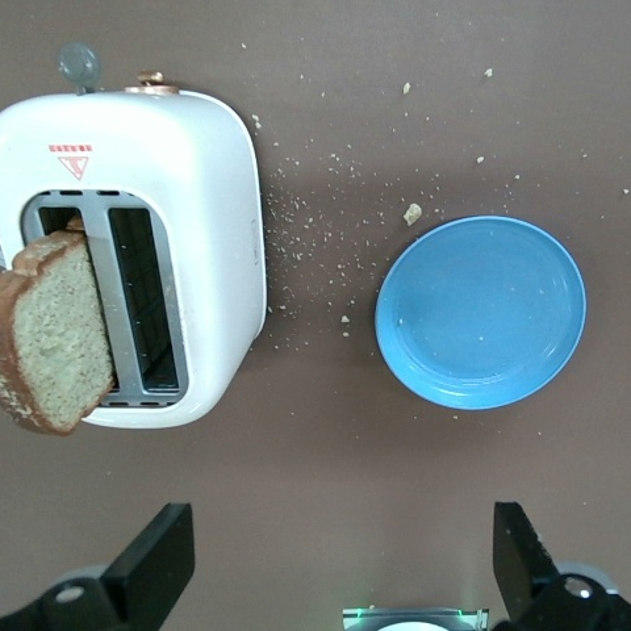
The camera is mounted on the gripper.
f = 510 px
What do the fingertips have to move, sideways, up/down and forward/back, to reach the white toaster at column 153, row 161 (centimetres)? 11.8 left / 14.2 up / 13.8 forward
End effector frame, image vertical: up or down toward the blue plate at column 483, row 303? up
left or right for the blue plate right
How far should the end effector advance along its axis to be level with the bread slice at column 47, row 362 (centimetres)? 12.1
What lateral offset do the fingertips have to make up to be aligned with the bread slice at column 47, row 362 (centimetres)? 17.5 left
Robot self-check: advance 20 centimetres in gripper direction; still short of the blue plate? (Y/N) Y
